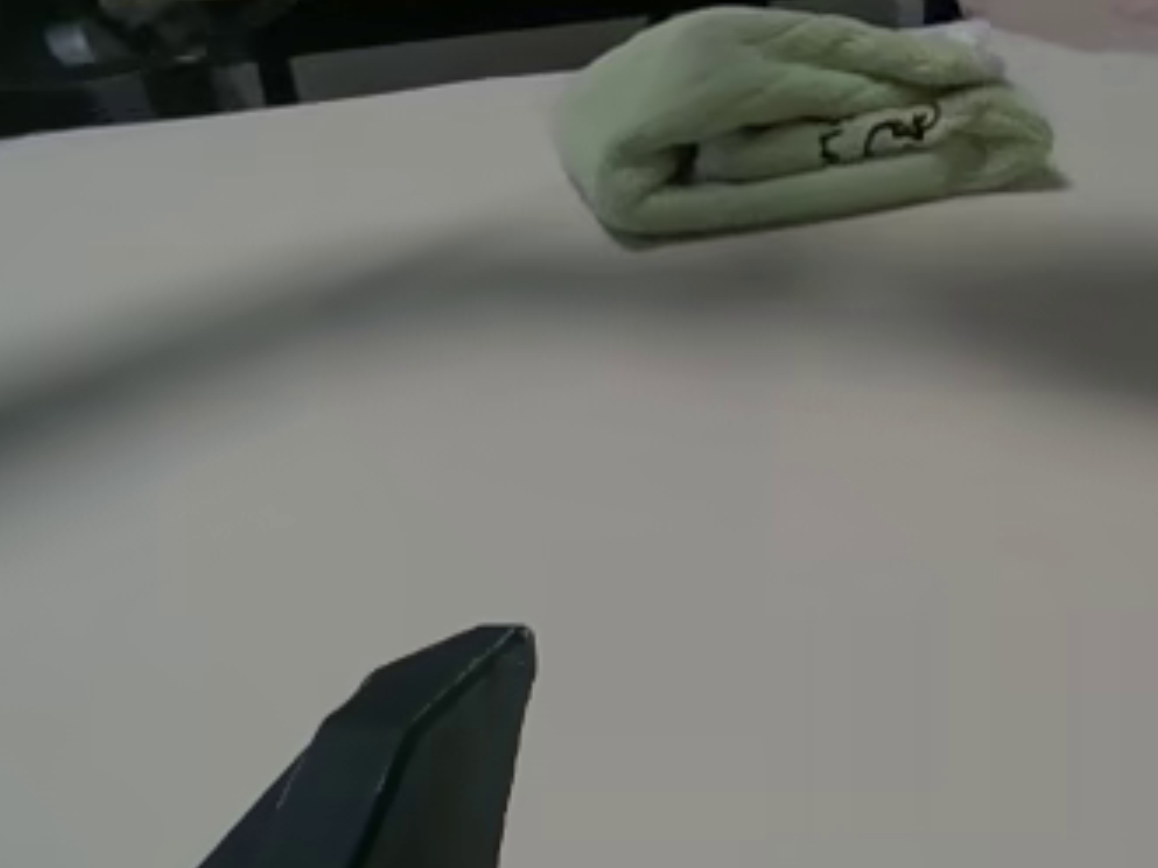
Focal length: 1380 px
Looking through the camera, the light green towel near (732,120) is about 0.487 meters away.
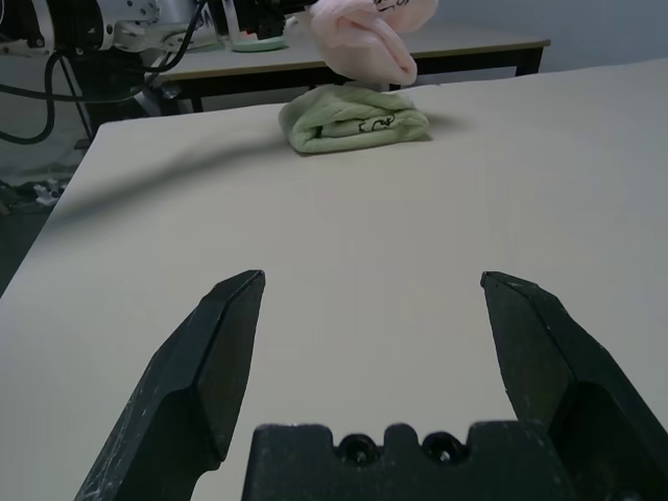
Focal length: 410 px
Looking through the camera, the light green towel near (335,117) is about 0.488 meters away.
